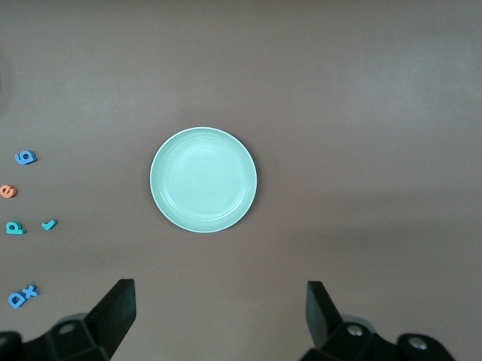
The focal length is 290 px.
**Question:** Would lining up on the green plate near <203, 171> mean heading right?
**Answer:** nope

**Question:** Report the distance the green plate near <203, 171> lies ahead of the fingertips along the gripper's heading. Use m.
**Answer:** 0.400 meters

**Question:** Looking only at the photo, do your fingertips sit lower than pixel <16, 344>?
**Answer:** nope

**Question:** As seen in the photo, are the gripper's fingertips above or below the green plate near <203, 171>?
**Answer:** below

